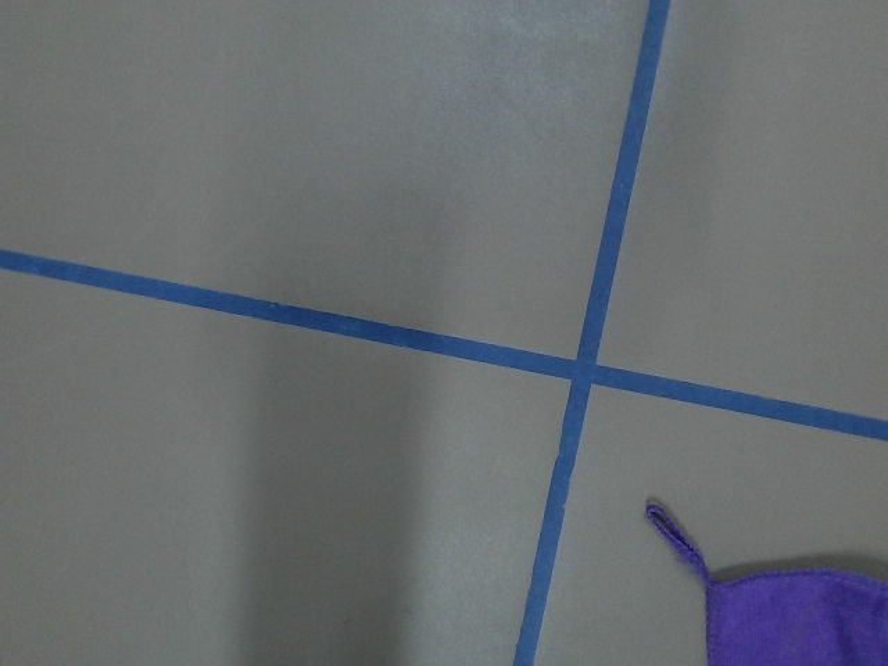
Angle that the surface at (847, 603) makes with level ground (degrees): 8
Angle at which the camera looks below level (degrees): 87
